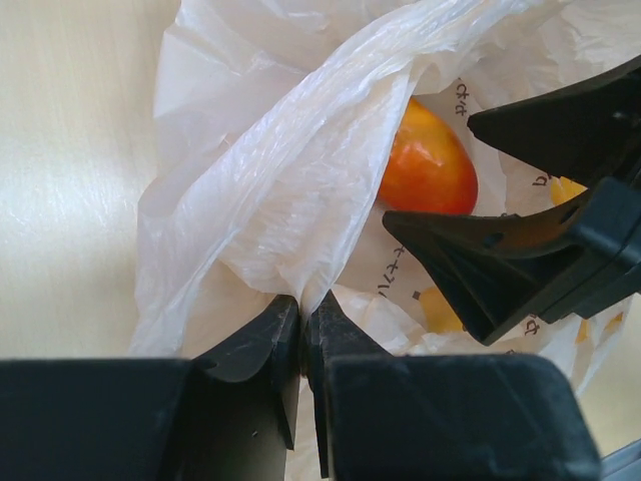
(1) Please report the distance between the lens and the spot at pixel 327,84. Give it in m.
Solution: ~0.138 m
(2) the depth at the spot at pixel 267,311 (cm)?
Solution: ~11.0 cm
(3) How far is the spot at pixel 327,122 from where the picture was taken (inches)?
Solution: ~5.5 in
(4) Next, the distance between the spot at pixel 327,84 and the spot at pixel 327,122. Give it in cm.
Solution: ~1.3 cm
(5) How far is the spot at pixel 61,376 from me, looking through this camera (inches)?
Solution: ~1.3 in
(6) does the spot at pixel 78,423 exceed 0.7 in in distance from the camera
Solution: yes
